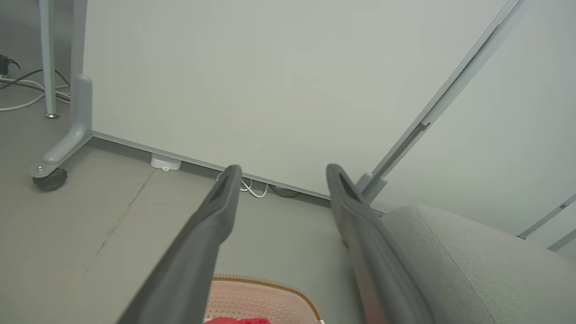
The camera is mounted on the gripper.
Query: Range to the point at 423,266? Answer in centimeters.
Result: 50.1 cm
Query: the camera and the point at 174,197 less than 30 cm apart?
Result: no
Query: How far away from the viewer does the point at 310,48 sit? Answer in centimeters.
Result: 59.9 cm
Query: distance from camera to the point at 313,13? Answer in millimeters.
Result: 549 mm
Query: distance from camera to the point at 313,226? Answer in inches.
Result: 34.7 in
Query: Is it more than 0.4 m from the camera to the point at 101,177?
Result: yes
